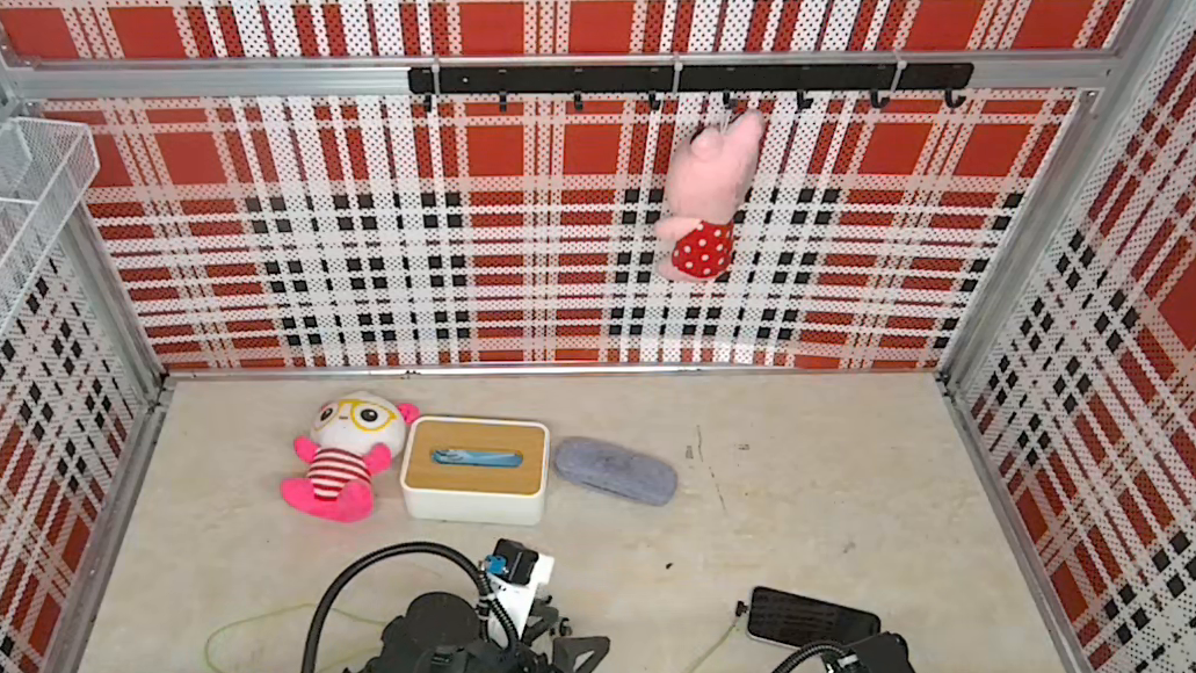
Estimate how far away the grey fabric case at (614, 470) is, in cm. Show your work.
Physical span ≈ 16.3 cm
Endpoints: (552, 454), (676, 485)
Span in pixels = sqrt((676 - 552)^2 + (485 - 454)^2) = 128 px
Focal length ≈ 850 px
Depth = focal length * physical span / span in pixels = 850 * 16.3 / 128 = 108.2 cm
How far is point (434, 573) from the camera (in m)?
1.033
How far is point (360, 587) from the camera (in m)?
0.723
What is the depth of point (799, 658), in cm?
69.5
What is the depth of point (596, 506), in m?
1.086
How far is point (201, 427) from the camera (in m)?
1.179
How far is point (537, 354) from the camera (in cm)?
128.7
